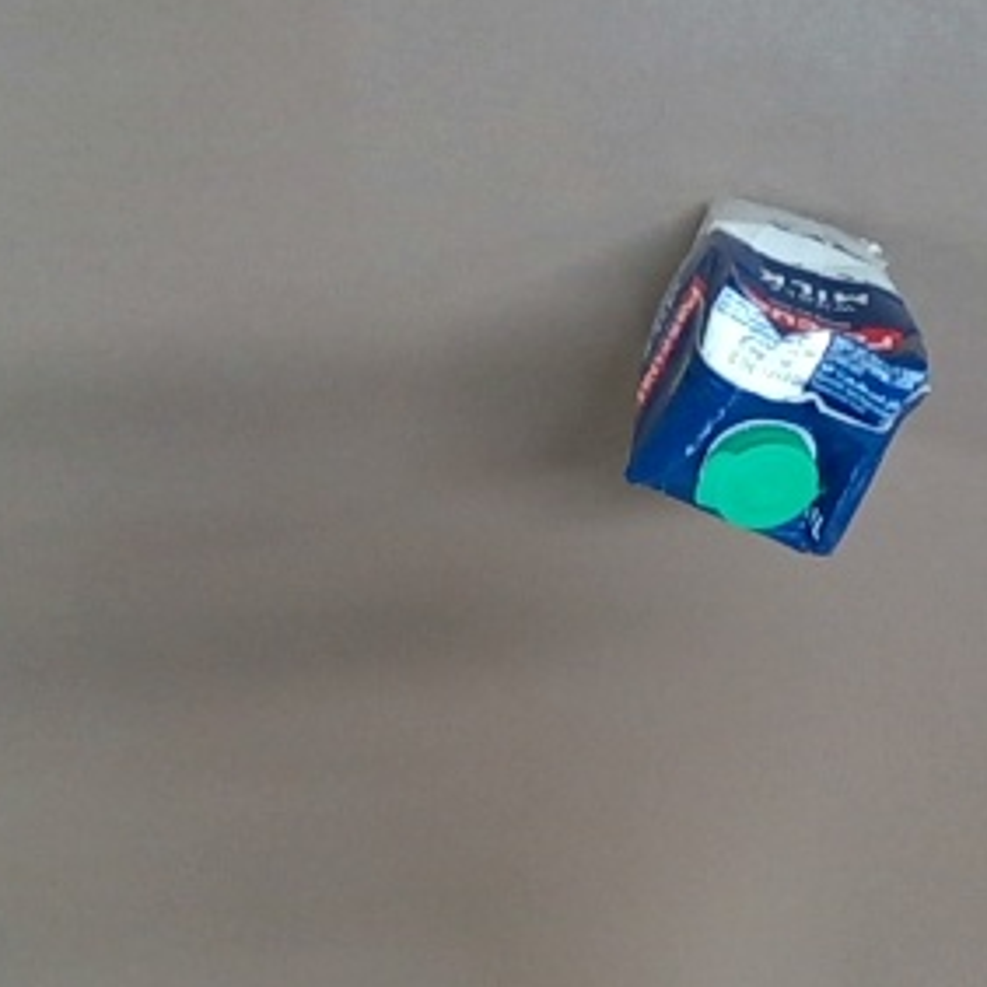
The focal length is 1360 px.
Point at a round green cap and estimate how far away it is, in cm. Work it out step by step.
Pixel: (757, 474)
Endpoints: (698, 476), (817, 476)
Size in pixels = 817 - 698 = 119 px
Real size ≈ 3.4 cm
Depth = focal length × real size / size in pixels = 1360 × 3.4 / 119 = 38.9 cm
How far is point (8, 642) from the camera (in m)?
0.609
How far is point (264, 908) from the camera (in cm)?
64.8
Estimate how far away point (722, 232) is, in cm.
46.0
